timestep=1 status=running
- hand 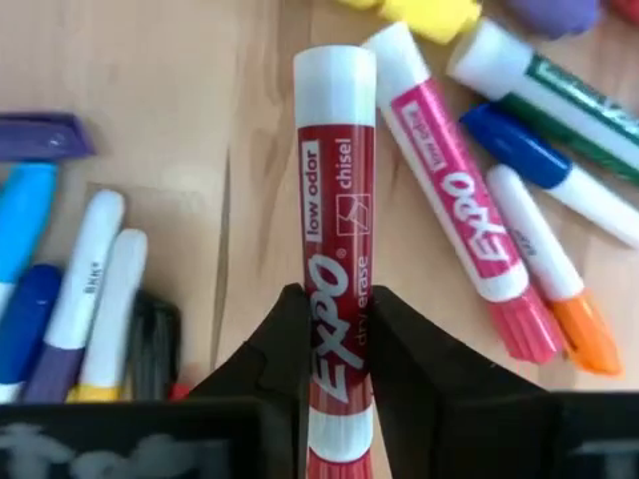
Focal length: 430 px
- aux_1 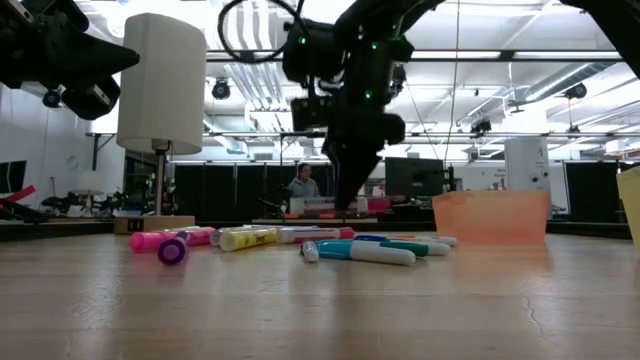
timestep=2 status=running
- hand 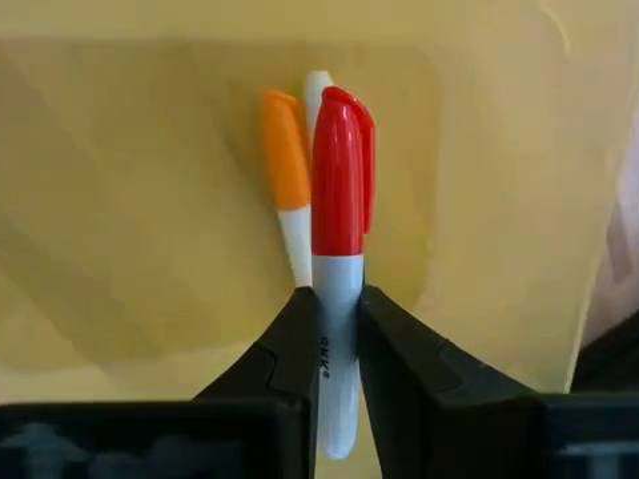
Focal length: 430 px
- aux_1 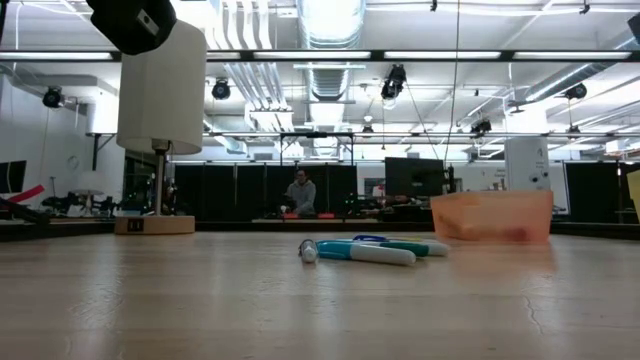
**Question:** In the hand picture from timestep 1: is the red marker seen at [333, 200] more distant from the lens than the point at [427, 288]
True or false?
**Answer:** false

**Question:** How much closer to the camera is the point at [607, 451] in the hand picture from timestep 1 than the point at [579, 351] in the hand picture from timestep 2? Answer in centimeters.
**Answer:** 19.0 cm

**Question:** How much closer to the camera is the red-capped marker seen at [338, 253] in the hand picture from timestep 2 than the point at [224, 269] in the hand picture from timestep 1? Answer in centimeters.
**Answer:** 4.9 cm

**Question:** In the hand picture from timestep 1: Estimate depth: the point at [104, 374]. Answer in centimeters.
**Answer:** 13.4 cm

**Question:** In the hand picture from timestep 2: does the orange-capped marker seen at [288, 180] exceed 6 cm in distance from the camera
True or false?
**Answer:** true

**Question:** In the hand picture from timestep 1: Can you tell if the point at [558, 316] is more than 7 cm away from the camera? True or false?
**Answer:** true

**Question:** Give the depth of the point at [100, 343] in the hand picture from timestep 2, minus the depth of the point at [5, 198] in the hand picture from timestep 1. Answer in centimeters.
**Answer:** 2.9 cm

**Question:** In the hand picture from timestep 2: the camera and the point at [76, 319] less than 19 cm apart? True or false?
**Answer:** true

